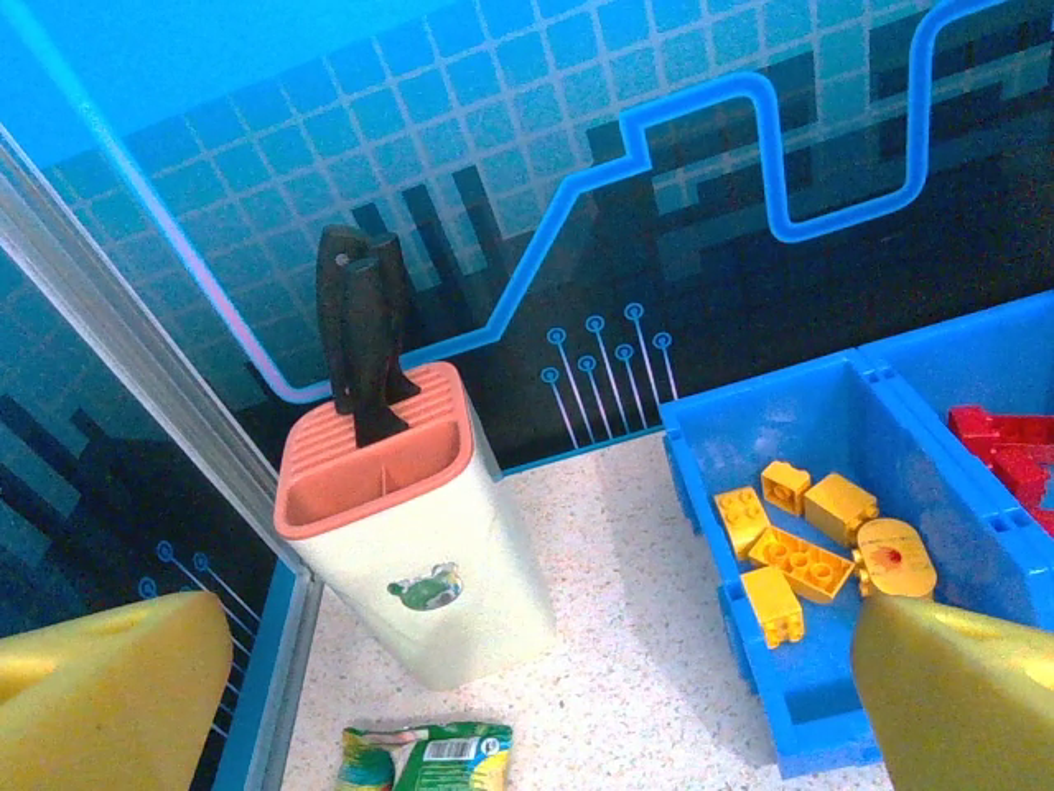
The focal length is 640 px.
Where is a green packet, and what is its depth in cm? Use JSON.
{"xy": [458, 757], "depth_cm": 42.2}
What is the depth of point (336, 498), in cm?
42.2
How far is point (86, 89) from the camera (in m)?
0.45
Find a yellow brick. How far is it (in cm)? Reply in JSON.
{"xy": [784, 485], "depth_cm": 49.8}
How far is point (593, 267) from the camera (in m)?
0.56
